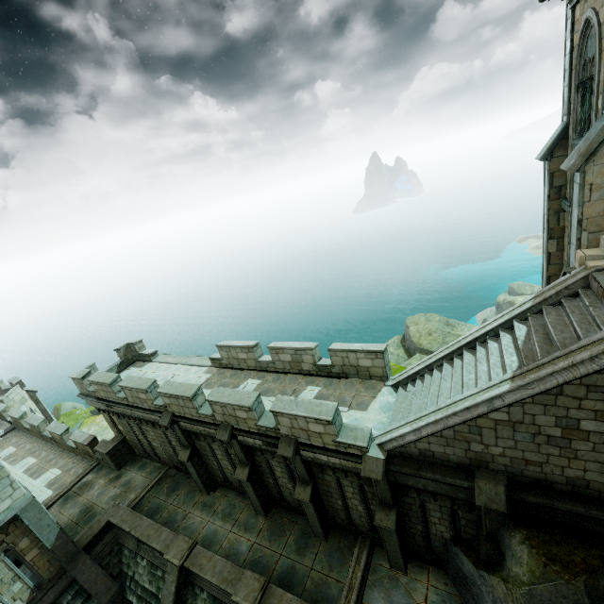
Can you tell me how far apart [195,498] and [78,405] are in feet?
140

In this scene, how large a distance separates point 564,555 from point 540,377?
4.04m

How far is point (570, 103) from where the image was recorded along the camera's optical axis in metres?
9.92

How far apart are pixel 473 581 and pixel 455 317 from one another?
62.0 metres

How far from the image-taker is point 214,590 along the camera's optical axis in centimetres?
1104

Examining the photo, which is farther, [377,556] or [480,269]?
[480,269]

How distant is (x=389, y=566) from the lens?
33.8ft

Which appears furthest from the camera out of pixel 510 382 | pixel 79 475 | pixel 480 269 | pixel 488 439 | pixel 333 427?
pixel 480 269

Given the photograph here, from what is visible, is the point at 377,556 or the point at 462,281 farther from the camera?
the point at 462,281

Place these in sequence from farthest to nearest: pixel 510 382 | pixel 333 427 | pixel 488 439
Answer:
pixel 333 427 > pixel 488 439 > pixel 510 382

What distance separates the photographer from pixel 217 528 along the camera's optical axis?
42.5 ft

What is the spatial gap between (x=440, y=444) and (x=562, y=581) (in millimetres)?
3153

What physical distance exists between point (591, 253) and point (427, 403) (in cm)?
552

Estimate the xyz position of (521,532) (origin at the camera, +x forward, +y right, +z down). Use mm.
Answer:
(7070, 5137, 5402)

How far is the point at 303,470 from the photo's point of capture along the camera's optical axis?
34.2 ft

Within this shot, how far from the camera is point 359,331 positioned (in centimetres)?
7269

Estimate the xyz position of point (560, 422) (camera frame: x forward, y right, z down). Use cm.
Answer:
(602, 514, 240)

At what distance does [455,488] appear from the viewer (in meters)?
7.77

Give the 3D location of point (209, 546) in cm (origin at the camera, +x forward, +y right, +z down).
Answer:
(1233, -379, 1000)

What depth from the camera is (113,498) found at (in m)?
15.8

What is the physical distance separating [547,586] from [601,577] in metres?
1.02

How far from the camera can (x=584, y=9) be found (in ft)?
27.3

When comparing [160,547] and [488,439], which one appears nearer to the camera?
[488,439]
